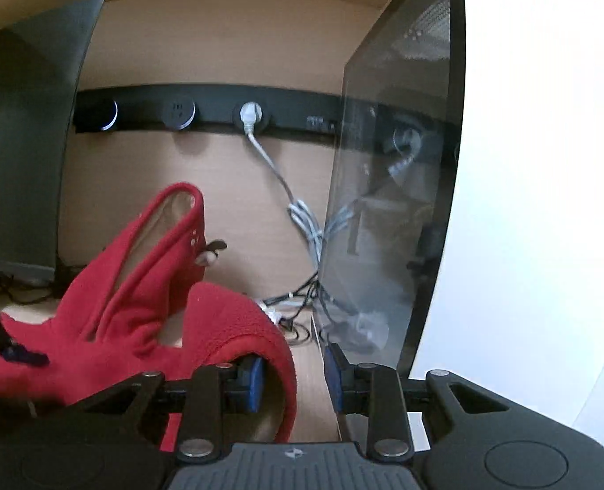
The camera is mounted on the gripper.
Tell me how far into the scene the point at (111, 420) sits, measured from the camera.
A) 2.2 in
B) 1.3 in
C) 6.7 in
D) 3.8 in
A)
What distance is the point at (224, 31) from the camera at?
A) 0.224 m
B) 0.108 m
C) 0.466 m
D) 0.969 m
C)
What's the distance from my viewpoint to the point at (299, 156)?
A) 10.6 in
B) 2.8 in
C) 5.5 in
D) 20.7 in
D)
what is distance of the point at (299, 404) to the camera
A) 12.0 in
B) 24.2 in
A)
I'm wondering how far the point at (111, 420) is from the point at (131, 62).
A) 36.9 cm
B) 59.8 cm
B)
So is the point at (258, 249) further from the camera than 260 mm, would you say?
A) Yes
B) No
A)
